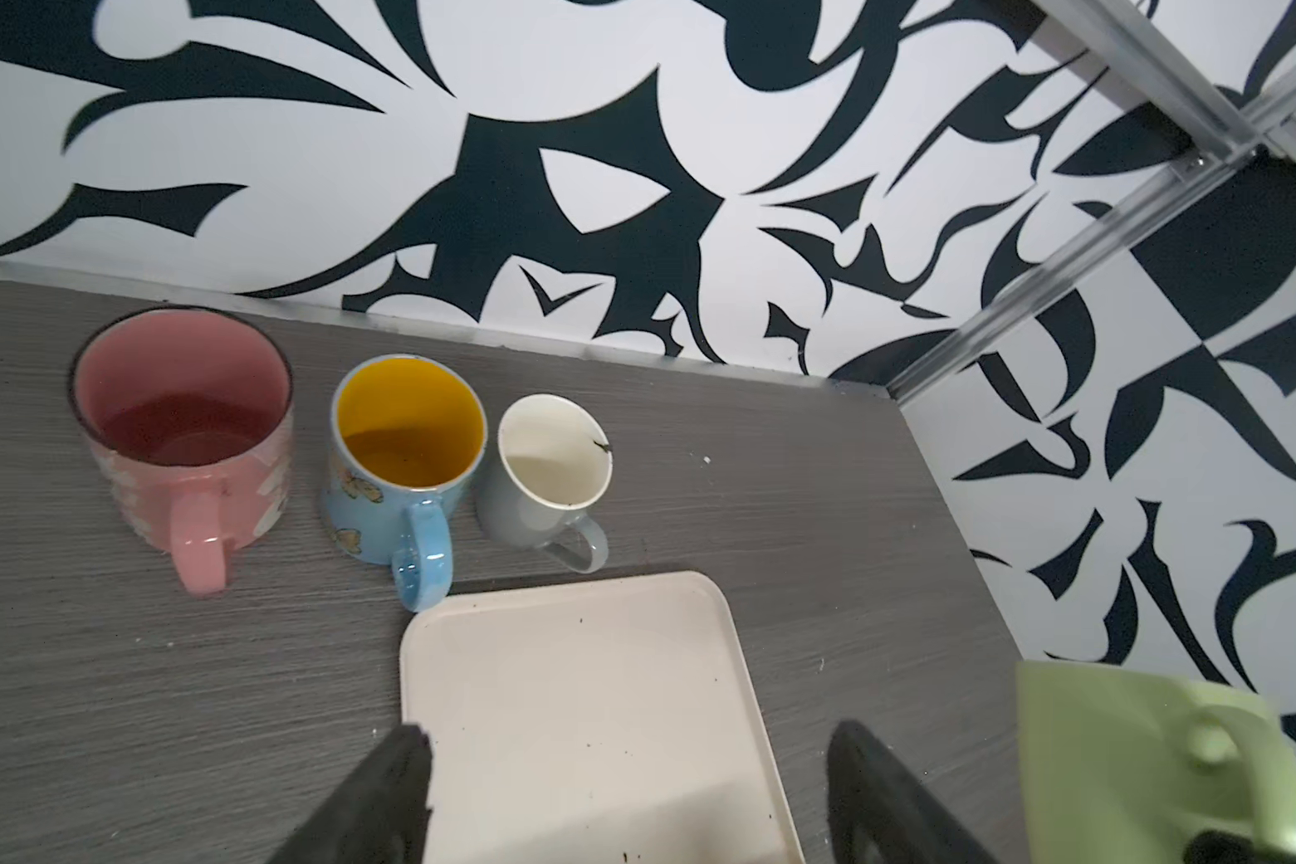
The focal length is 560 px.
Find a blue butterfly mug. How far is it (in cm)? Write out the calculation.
Position in the image: (406, 422)
Edges: (373, 563), (425, 358)
Size in pixels = √((425 - 373)² + (563 - 358)²) = 211 px
True size ≈ 12.8 cm
Distance = focal length · true size / size in pixels = 560 · 12.8 / 211 = 34.0 cm
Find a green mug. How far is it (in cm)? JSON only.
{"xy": [1153, 761], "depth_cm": 19.1}
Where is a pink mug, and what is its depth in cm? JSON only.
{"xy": [179, 384], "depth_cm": 30.4}
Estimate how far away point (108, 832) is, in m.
0.26
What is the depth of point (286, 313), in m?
0.45
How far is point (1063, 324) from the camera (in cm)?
71.2
